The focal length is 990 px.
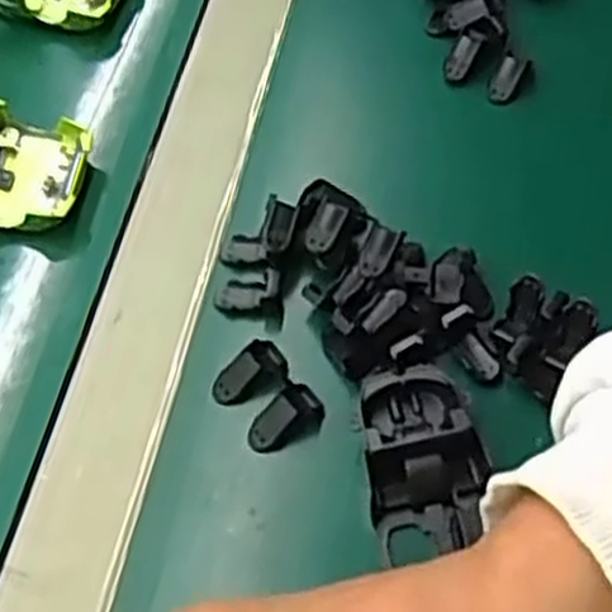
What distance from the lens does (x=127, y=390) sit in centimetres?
38.7

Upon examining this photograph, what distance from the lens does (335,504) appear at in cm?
36.1

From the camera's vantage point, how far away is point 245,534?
1.175 ft

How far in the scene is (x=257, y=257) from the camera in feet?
1.341

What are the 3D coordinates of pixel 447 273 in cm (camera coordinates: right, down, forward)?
(5.5, -1.3, 38.5)

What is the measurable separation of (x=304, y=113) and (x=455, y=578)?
0.327m

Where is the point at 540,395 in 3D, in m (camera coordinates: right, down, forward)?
(0.088, 0.033, 0.374)

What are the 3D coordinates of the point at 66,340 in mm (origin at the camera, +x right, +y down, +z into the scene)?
(-97, 13, 409)

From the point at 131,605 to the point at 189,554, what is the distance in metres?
0.025

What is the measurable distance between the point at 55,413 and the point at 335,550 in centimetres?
12.1

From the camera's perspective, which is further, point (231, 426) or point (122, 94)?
point (122, 94)

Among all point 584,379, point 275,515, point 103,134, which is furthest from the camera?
point 103,134

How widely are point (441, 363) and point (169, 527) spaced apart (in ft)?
0.385

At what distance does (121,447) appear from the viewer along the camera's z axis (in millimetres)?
376

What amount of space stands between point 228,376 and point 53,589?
9.4cm

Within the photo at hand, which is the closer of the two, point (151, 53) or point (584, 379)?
point (584, 379)

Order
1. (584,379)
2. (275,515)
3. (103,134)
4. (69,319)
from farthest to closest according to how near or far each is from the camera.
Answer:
(103,134)
(69,319)
(275,515)
(584,379)

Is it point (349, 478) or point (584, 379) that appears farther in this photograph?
point (349, 478)

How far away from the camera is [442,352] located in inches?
15.19

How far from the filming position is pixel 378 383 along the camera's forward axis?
1.201 feet

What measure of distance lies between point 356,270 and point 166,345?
0.264ft

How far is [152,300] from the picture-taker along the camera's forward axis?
1.327ft

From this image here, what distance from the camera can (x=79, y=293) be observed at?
1.394 ft
